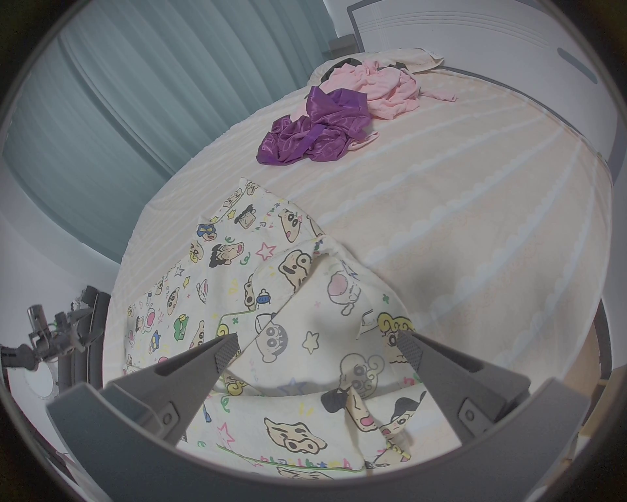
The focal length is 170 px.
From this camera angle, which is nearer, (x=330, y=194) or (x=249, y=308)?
(x=249, y=308)

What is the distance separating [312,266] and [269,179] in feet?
0.728

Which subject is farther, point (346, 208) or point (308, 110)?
point (308, 110)

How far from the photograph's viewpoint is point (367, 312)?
0.144m

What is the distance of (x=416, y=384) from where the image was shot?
8.9 cm

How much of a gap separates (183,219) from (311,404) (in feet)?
1.734

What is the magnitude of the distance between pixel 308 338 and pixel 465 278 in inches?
6.34

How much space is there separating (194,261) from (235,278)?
0.425 feet

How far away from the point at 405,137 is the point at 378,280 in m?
0.272

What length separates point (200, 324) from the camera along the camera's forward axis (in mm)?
204

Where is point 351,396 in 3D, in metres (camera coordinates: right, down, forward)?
(0.027, 0.102, 0.094)

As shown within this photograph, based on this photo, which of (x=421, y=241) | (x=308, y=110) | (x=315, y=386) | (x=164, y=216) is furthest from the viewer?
(x=164, y=216)

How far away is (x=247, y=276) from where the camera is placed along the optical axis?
0.216 metres

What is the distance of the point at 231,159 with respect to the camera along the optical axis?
1.592 ft

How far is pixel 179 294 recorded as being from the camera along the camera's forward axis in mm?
261

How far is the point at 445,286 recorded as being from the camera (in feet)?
0.422

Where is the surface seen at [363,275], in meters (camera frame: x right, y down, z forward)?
(0.045, 0.021, 0.145)

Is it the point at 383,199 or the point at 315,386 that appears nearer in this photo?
the point at 315,386

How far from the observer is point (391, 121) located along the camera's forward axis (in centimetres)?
28.5

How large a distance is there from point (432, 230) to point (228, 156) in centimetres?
64.0

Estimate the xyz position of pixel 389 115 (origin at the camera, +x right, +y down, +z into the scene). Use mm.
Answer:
(164, -288, 282)

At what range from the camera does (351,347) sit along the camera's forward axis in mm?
135

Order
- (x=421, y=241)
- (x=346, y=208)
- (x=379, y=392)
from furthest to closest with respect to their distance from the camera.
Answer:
(x=346, y=208) > (x=421, y=241) > (x=379, y=392)
